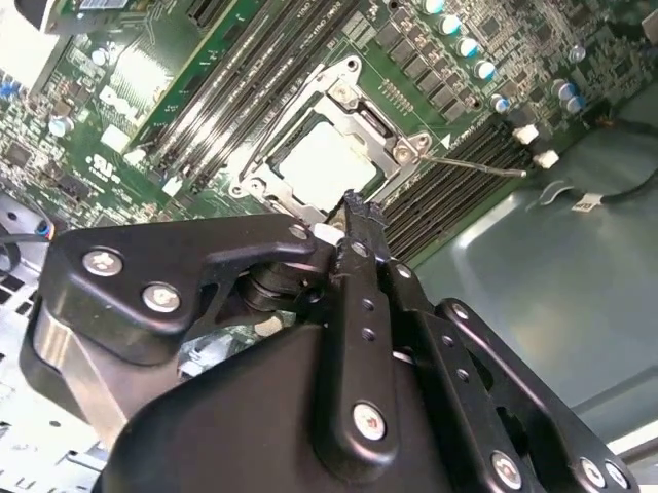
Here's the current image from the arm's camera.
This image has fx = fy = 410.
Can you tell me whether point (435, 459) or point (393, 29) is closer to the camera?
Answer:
point (435, 459)
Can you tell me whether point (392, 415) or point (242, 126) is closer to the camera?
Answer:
point (392, 415)
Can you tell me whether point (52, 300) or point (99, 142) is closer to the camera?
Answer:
point (52, 300)
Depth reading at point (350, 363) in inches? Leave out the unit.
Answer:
2.8
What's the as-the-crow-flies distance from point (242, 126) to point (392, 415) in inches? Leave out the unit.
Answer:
7.2
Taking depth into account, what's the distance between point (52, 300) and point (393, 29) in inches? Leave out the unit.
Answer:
7.1
